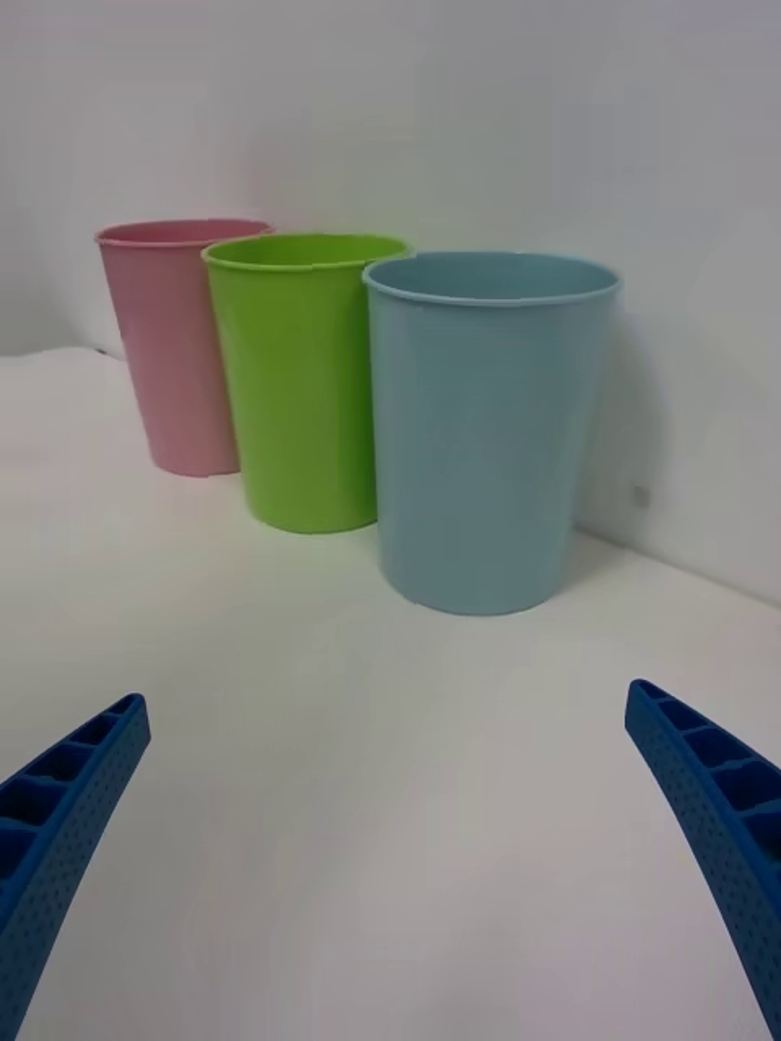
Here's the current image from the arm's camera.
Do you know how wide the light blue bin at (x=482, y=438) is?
14 centimeters

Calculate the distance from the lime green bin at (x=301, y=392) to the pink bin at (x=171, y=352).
17 centimeters

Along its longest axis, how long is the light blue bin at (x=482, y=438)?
27 centimeters

